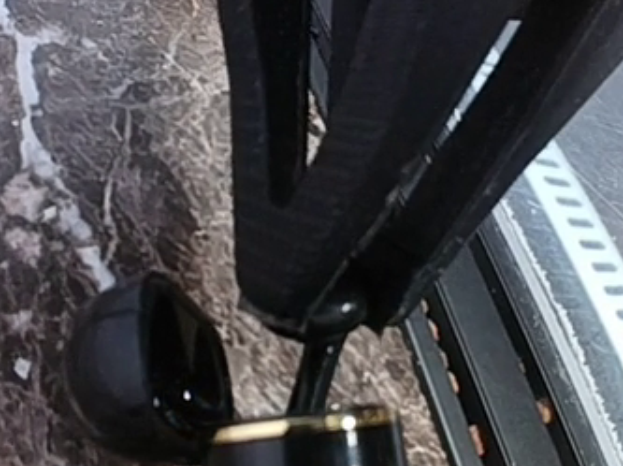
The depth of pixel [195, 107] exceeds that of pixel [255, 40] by 9.6 centimetres.
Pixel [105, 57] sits 18.7 centimetres from the camera.
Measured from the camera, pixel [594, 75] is 9.0 centimetres away.
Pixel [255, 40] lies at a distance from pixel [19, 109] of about 9.5 centimetres.
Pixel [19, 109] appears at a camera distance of 15.9 centimetres.
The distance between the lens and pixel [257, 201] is 9.3 centimetres.
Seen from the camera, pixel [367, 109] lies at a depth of 7.7 centimetres.
